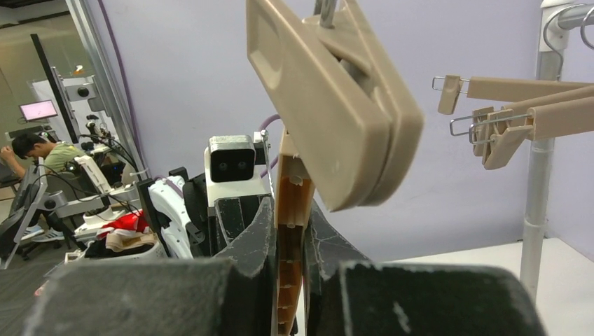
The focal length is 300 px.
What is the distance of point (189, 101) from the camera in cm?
75.5

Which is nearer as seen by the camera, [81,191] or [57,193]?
[57,193]

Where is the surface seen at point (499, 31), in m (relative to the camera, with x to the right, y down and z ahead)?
(0.459, -0.310, 0.676)

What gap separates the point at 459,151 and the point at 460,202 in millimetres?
148

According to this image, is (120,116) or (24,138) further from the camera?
(24,138)

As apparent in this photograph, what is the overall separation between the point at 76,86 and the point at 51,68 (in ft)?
0.331

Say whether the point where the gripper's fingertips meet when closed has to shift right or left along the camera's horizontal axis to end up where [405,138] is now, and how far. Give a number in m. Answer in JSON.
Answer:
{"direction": "right", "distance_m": 0.024}

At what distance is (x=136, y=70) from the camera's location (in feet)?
2.414

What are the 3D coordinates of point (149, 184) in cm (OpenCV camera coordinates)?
(-27.2, 2.9, 56.3)

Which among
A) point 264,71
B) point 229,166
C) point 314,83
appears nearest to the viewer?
point 314,83

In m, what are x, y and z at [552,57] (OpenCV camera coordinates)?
(0.308, -0.135, 0.360)

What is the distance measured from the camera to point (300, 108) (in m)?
0.081

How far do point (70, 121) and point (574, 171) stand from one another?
1161 millimetres

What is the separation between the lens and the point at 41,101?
3.226 meters

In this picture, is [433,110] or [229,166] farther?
[433,110]

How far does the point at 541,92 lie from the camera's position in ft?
1.200

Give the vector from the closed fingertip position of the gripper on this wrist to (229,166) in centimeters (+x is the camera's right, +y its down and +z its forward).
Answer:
(-6.2, -1.9, 14.3)

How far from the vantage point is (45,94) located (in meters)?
3.602

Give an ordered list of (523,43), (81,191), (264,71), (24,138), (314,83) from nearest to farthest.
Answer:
1. (314,83)
2. (264,71)
3. (523,43)
4. (81,191)
5. (24,138)

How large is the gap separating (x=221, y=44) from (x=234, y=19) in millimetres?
62

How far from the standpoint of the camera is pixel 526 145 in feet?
2.504

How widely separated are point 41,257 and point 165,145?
315.2cm

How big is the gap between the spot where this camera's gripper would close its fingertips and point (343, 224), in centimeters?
73.3

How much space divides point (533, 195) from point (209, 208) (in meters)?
0.444

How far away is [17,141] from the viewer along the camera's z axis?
110.33 inches

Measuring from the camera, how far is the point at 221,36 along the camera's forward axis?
2.301 ft

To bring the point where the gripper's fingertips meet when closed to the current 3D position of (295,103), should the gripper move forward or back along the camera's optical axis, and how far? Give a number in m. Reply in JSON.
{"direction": "back", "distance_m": 0.066}
